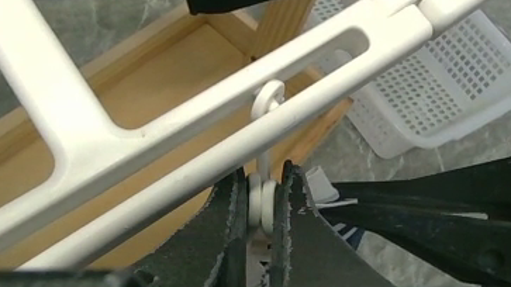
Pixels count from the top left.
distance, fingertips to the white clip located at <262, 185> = 0.019 metres.
